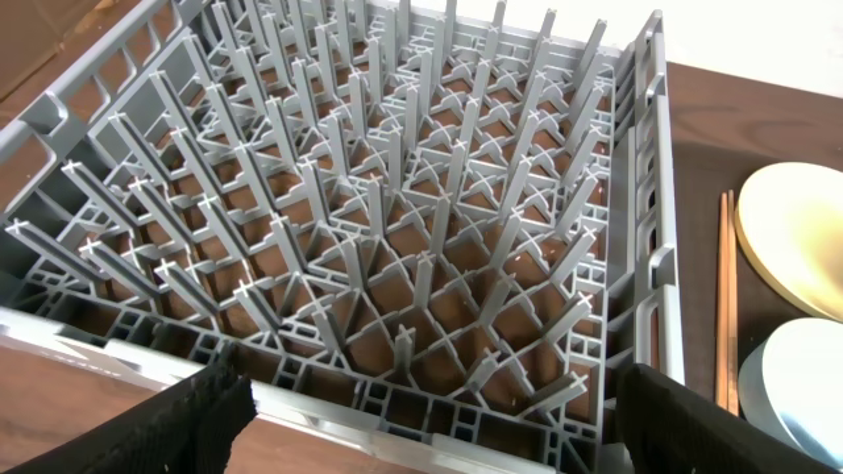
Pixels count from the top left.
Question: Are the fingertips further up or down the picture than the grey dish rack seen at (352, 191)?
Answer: In the picture, the fingertips appear further down.

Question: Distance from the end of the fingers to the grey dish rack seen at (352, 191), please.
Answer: It measures 32.1 cm.

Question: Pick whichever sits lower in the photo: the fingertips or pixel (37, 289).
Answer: In the photo, the fingertips appear lower than pixel (37, 289).

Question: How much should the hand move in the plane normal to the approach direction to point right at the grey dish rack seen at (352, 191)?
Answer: You'd move 6.8 cm left and 6.5 cm down.

